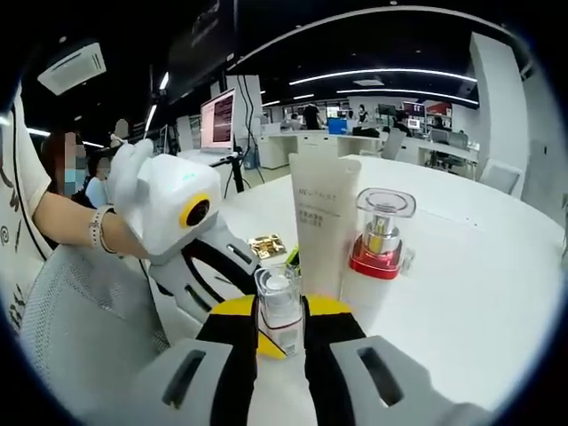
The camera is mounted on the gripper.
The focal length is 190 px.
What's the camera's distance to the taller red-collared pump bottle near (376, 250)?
Somewhere near 108 mm.
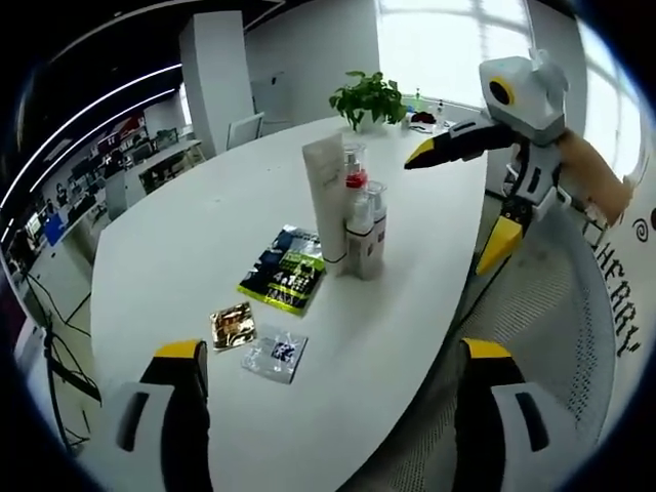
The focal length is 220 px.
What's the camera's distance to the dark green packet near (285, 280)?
Somewhere near 305 mm.
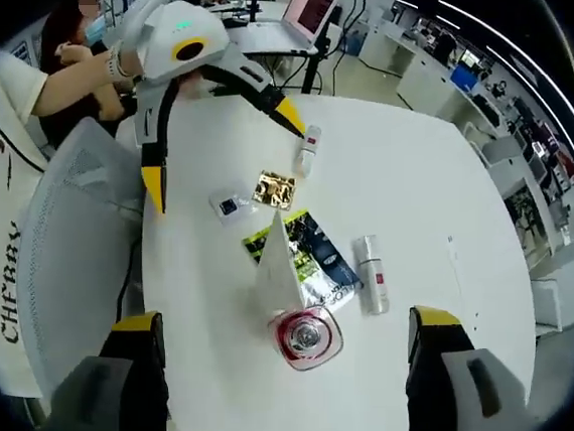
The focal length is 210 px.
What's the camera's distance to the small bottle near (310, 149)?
Somewhere near 380 mm.
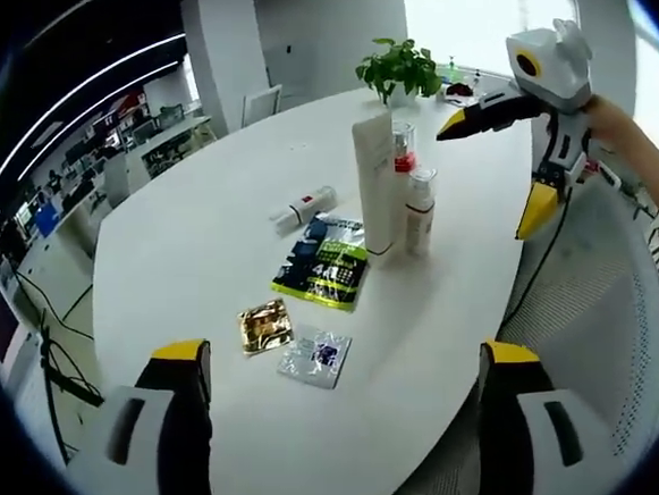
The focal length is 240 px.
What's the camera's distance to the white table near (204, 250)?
Somewhere near 394 mm.
